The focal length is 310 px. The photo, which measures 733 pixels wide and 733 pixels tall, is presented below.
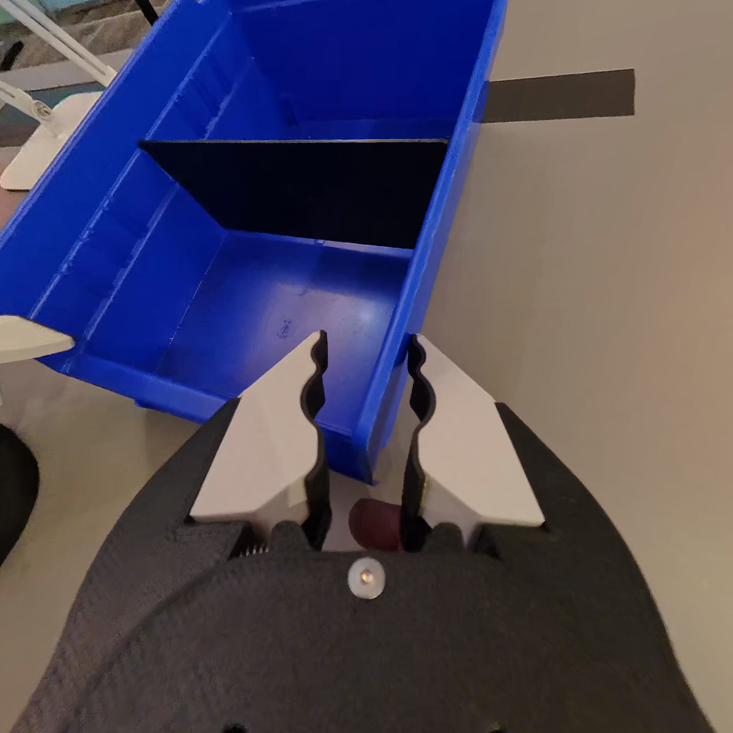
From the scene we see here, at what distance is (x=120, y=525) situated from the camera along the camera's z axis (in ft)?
0.197

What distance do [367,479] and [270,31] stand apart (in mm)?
319

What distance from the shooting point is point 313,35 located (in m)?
0.221

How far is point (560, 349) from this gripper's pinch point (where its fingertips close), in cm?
11.1

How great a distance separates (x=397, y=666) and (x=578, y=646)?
0.083 feet

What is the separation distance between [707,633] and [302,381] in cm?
19.0

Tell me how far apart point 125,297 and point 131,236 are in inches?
1.56

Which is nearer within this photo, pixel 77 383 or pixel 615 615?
pixel 615 615

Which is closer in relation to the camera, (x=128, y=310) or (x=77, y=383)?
(x=128, y=310)

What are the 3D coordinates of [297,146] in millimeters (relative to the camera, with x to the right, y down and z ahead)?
(-35, -113, 157)

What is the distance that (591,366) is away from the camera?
0.167 metres

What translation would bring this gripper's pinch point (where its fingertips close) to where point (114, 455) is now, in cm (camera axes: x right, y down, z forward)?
(-18.0, 7.9, 6.7)

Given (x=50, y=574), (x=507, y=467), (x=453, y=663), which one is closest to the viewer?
(x=453, y=663)

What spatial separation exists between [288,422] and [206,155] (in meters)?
0.189

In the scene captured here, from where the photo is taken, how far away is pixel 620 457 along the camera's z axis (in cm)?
15.0

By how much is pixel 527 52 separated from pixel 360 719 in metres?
0.396

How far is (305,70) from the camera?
0.244 metres

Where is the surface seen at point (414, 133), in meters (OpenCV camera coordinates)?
(0.038, -0.188, 0.247)

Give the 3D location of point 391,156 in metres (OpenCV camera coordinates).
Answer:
(0.012, -0.100, 0.146)

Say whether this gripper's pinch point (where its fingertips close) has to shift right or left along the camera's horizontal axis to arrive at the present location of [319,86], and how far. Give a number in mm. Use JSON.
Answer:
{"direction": "left", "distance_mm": 39}

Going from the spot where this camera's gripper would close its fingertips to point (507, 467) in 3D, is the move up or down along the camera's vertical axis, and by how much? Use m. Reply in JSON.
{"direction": "down", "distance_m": 0.039}

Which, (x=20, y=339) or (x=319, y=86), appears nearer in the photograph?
(x=20, y=339)

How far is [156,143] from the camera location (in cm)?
18.8

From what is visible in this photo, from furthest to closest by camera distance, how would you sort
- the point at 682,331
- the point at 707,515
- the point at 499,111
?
1. the point at 499,111
2. the point at 682,331
3. the point at 707,515

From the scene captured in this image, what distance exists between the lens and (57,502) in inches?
8.53

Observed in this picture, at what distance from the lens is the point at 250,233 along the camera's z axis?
255 millimetres

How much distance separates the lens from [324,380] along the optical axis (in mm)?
198
